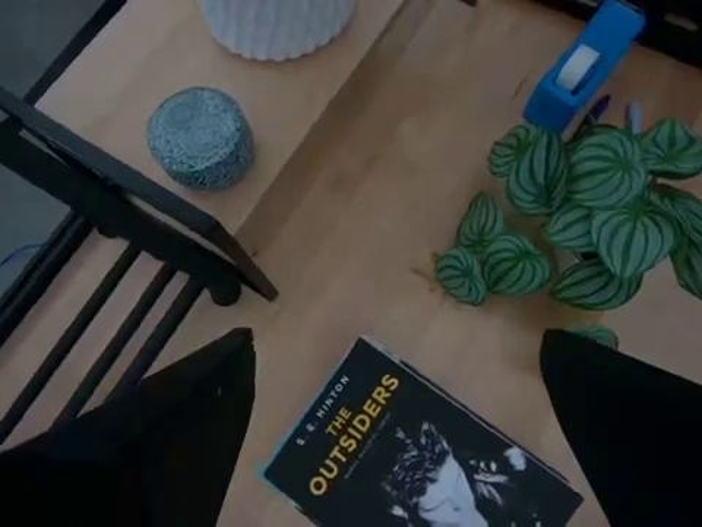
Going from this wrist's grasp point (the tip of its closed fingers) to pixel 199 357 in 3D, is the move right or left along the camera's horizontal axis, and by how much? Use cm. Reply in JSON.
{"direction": "left", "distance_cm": 3.9}

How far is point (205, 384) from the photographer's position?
7.7 centimetres

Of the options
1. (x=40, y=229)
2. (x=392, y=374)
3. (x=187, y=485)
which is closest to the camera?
(x=187, y=485)

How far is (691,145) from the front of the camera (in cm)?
32.3

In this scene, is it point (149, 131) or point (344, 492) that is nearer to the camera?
point (149, 131)

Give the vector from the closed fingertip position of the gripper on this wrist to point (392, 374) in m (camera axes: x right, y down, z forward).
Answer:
(0.024, 0.073, 0.287)

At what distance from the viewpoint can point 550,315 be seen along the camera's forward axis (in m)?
0.431

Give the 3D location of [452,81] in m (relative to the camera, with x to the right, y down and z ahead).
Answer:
(0.110, -0.197, 0.512)

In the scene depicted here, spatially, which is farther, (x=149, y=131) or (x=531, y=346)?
(x=531, y=346)

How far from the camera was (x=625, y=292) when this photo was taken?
35.9 centimetres

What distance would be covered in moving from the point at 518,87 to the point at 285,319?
1.133 feet

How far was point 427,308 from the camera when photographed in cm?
44.1

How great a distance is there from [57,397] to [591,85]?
57.8cm

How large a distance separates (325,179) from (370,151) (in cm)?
5.6

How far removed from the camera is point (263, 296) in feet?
1.470

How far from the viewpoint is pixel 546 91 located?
0.447m

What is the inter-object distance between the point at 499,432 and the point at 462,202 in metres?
0.216

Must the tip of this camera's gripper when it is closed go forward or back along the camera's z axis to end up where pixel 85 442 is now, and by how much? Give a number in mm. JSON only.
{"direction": "back", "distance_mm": 51}

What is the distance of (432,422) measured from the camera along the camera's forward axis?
1.258 ft

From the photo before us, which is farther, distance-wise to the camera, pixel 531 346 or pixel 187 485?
pixel 531 346

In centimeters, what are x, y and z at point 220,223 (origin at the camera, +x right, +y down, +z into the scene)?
(-7.8, -2.4, 28.5)

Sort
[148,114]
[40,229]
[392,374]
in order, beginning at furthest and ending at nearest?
[40,229] > [392,374] > [148,114]

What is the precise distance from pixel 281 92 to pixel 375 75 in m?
0.208

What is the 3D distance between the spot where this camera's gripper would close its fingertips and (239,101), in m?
0.288

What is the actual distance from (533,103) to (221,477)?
1.574 ft

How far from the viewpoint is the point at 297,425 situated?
0.396 m

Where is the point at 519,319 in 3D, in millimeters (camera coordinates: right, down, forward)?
(155, 52, 432)
